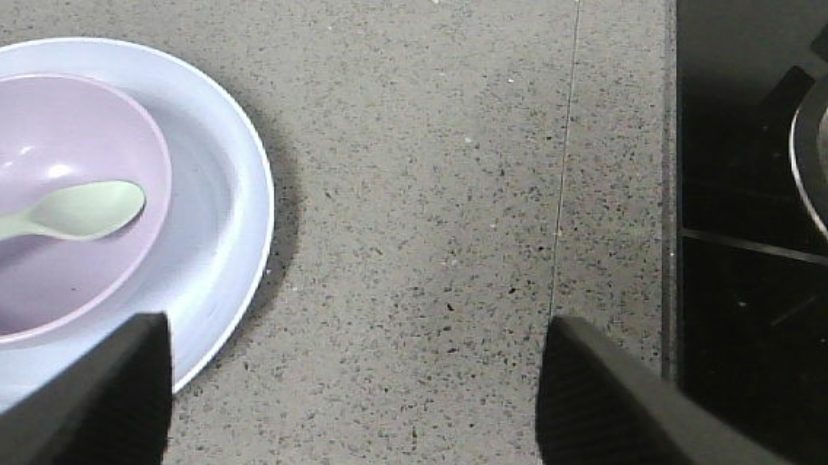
<question>What advance is still needed to bring the fingertips level with the plate at <201, 271>?</question>
<answer>20.6 cm in the pointing direction.</answer>
<question>hmm, the lavender bowl at <19, 137>... left of my hand or right?</question>
<answer>Left for the lavender bowl at <19, 137>.</answer>
<question>How far does the mint-green spoon at <77, 213> sit from the gripper fingertips?</question>
<answer>Approximately 26.7 cm.</answer>
<question>Figure out whether the plate at <201, 271> lies left or right of the hand.</question>
<answer>Left, judging by the image.</answer>
<question>fingertips to the lavender bowl at <19, 137>, forward component along the gripper's axis only?</question>
<answer>About 25.0 cm along the axis.</answer>
